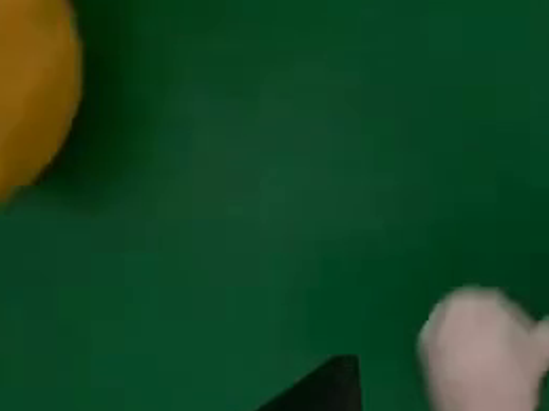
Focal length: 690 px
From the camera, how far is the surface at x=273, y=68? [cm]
The surface at x=273, y=68 sits about 17.5 cm away.
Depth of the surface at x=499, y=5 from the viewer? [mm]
157 mm.
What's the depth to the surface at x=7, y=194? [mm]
It's about 168 mm away.
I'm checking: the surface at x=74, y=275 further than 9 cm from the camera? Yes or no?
Yes
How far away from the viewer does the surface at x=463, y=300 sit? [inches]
Maybe 5.5 in.
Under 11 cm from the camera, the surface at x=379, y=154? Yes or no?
No
